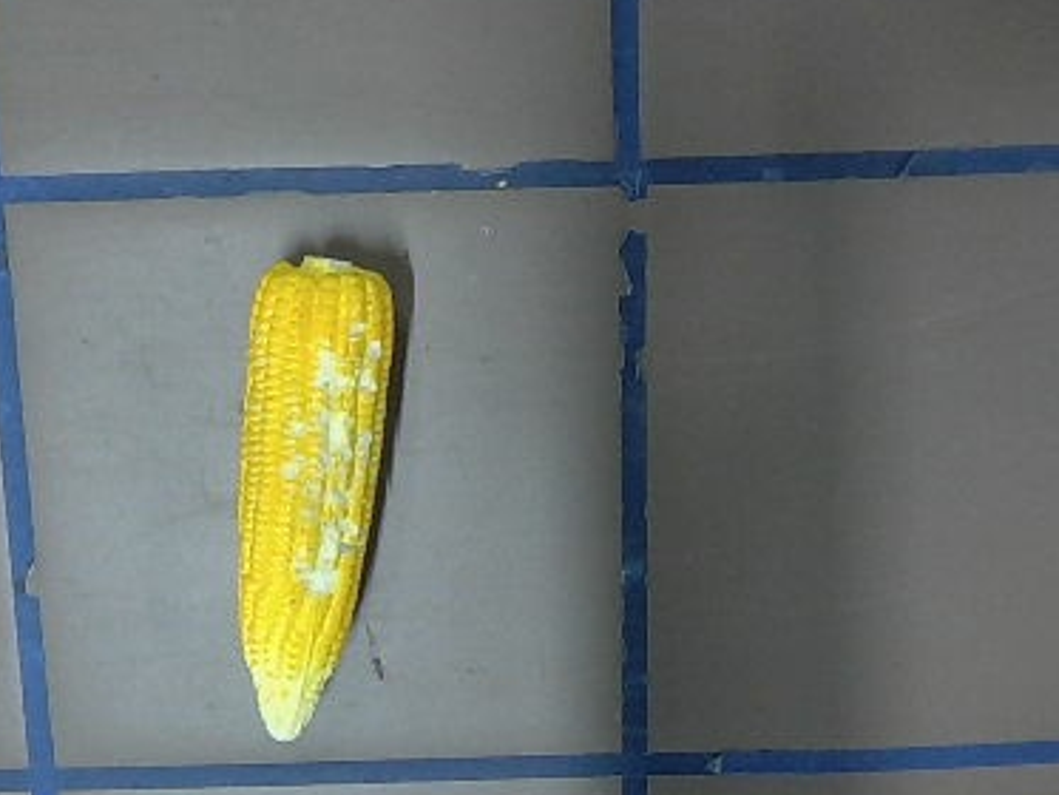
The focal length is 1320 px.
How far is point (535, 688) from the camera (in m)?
0.532
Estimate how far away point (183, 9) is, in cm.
48.0
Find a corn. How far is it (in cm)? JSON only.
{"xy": [322, 322], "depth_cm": 45.9}
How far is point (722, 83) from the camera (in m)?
0.486
